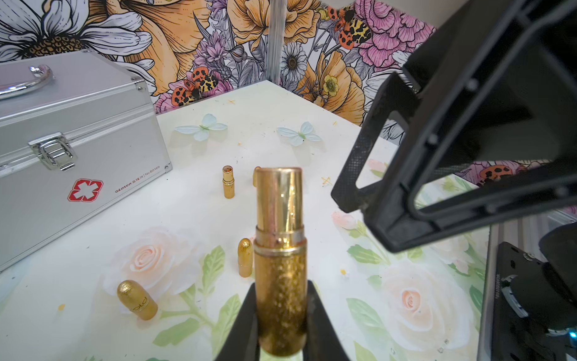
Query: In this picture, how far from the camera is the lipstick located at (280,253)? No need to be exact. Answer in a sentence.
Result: Along the camera's viewing axis, the lipstick located at (280,253) is 7 centimeters out.
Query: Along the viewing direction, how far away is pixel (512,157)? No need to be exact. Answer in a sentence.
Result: The z-distance from the camera to pixel (512,157) is 10 centimeters.
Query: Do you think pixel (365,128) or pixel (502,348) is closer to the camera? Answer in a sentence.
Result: Looking at pixel (365,128) and pixel (502,348), what sits nearer the lens is pixel (365,128).
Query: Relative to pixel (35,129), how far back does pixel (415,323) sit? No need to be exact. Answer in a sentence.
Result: Relative to pixel (35,129), pixel (415,323) is further back by 6 centimeters.
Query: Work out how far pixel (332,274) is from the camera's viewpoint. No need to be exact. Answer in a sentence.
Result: Seen from the camera, pixel (332,274) lies at a depth of 31 centimeters.
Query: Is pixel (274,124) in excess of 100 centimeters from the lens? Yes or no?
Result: No
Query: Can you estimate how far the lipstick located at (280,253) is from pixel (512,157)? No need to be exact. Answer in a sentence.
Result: The straight-line distance between pixel (512,157) and the lipstick located at (280,253) is 12 centimeters.
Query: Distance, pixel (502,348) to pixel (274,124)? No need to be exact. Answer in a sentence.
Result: Measured point to point, pixel (502,348) and pixel (274,124) are 54 centimeters apart.
